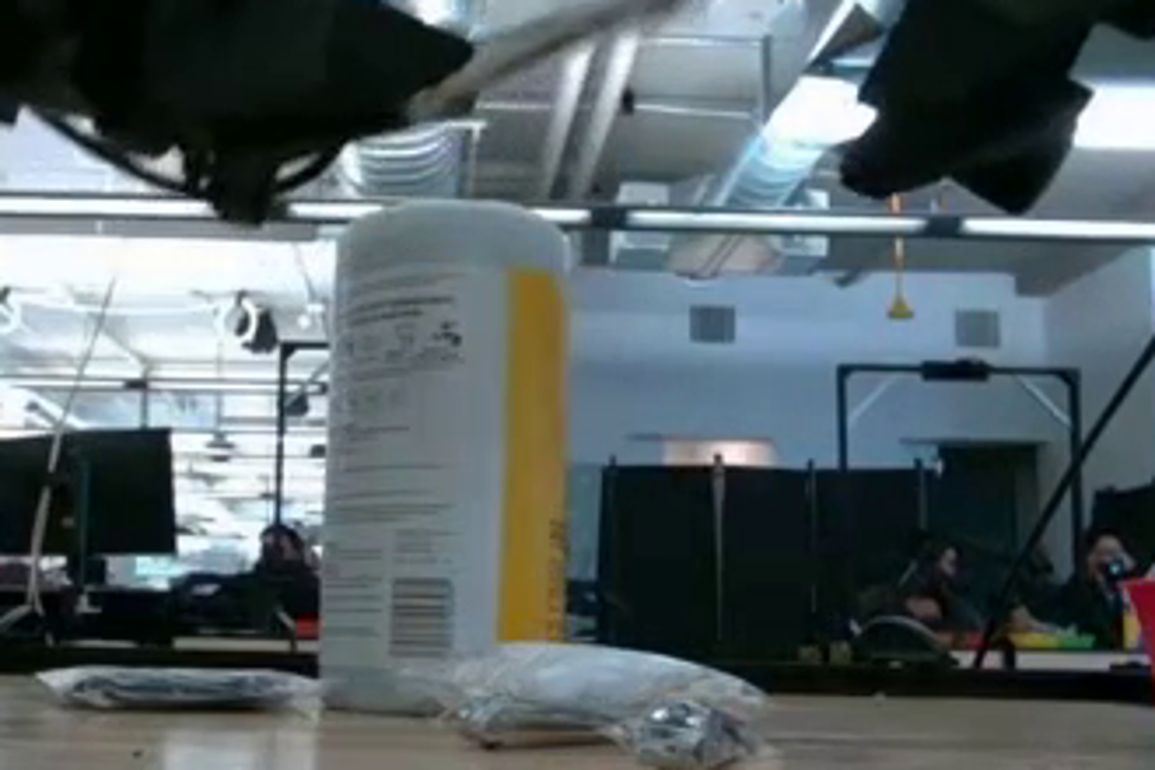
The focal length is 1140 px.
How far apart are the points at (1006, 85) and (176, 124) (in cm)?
22.9
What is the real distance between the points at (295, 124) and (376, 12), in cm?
4.0
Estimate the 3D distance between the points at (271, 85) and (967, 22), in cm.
16.7
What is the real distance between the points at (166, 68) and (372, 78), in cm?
5.2
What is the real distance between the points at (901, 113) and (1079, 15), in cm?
4.7
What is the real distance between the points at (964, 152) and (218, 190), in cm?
21.7
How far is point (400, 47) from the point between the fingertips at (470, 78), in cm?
2.1
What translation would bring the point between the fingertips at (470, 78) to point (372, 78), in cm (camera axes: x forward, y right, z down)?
-1.1, -2.5, 0.4
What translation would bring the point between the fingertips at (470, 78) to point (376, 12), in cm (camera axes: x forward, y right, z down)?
-1.1, -2.4, -1.2
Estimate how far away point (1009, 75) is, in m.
0.312
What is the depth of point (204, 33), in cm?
28.3
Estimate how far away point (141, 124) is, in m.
0.328
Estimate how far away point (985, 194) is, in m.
0.376
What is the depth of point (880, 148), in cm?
30.3
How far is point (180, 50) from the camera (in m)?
0.272
